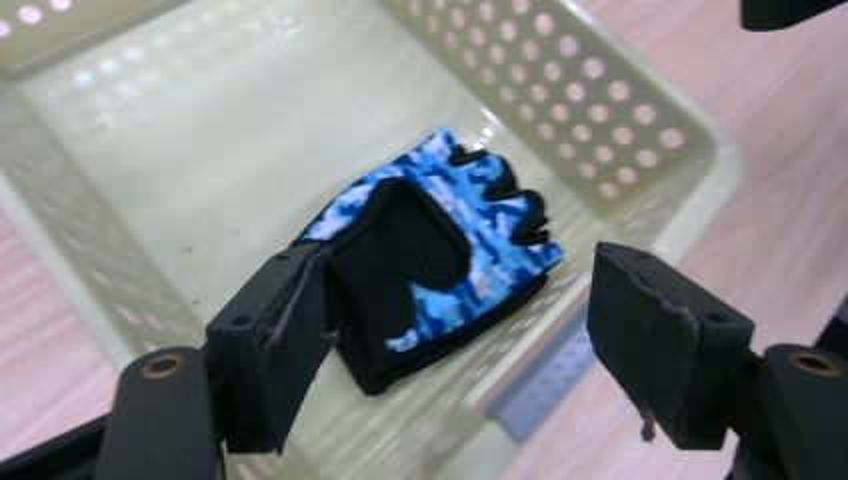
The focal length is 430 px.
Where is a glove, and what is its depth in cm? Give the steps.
Location: (443, 257)
Edge pixels: (375, 171), (476, 334)
Size in pixels = √((476 − 375)² + (334 − 171)²) = 192 px
Physical size ≈ 8.8 cm
Depth = focal length × physical size ÷ size in pixels = 430 × 8.8 ÷ 192 = 19.7 cm
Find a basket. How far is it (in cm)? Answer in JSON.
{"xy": [199, 115], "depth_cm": 23.1}
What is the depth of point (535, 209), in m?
0.21
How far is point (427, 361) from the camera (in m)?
0.19
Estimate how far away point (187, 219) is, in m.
0.21
